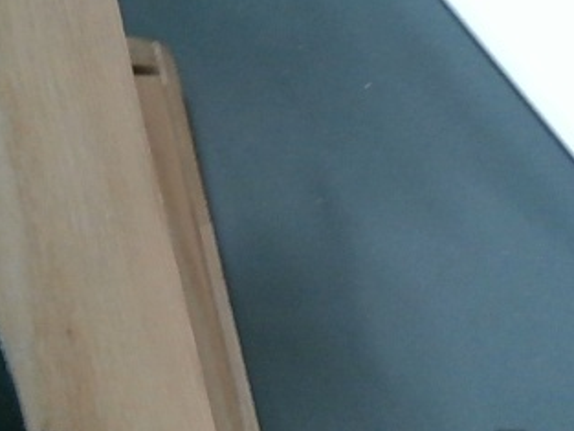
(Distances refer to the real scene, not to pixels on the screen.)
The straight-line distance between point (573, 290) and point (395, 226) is 9 centimeters.
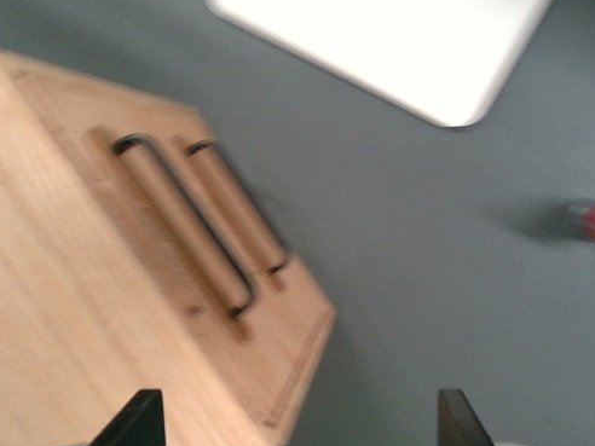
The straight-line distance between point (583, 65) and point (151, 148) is 49 centimeters.
